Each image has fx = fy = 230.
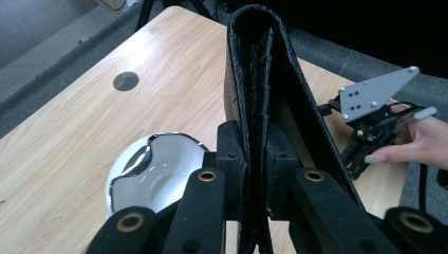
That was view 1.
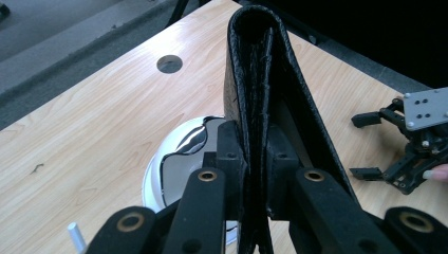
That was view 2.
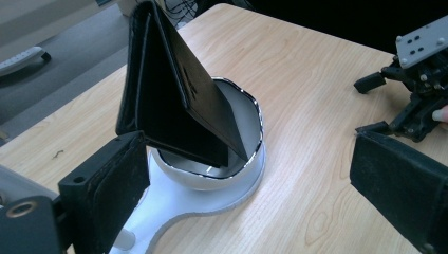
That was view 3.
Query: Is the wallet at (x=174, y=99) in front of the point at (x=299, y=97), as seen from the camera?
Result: yep
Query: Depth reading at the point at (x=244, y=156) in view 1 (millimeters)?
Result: 87 millimetres
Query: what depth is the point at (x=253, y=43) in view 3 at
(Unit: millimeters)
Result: 496 millimetres
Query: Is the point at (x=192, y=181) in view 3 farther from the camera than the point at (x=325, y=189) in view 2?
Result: yep
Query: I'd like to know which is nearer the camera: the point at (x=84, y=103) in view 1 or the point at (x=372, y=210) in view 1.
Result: the point at (x=372, y=210) in view 1
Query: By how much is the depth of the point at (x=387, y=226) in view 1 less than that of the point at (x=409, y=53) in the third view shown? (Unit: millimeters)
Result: 202 millimetres
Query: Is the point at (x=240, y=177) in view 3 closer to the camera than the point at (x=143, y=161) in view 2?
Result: yep
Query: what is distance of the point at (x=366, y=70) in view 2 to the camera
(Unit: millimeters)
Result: 1315 millimetres
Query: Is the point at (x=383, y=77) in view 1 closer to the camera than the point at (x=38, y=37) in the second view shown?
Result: yep
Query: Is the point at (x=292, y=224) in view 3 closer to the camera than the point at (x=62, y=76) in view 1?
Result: yep
